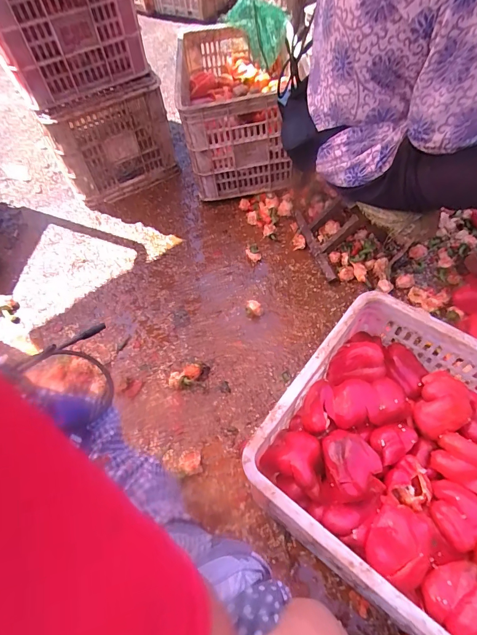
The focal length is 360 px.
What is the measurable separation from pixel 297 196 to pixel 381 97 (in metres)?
0.541

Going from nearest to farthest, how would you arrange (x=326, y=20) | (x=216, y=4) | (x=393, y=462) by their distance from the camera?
(x=393, y=462) → (x=326, y=20) → (x=216, y=4)

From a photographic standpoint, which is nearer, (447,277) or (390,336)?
(390,336)

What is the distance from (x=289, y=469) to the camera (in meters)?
0.500

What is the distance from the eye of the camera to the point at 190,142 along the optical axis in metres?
1.004

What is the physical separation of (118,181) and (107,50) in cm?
38.0

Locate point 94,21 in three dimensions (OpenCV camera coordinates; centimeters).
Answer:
(-34.8, -71.9, 88.0)

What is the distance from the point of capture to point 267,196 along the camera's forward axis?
1.154 m

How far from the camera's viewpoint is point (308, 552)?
0.650 m

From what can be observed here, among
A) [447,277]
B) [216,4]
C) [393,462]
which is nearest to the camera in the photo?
[393,462]

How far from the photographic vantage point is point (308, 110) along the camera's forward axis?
0.768 meters

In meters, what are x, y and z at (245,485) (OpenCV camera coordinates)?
(0.014, 0.330, 0.713)

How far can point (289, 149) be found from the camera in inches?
31.42

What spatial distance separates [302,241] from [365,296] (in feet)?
1.675

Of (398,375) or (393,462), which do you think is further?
(398,375)

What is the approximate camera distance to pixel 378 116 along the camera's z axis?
0.625 metres

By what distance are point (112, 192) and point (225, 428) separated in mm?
871

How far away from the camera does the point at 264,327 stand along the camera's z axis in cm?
92.4

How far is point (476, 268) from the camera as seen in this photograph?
900 millimetres

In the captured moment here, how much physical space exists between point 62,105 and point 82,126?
67 millimetres

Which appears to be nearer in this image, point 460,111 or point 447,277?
point 460,111

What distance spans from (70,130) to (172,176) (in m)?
0.342

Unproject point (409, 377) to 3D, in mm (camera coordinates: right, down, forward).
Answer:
(277, 97, 589)
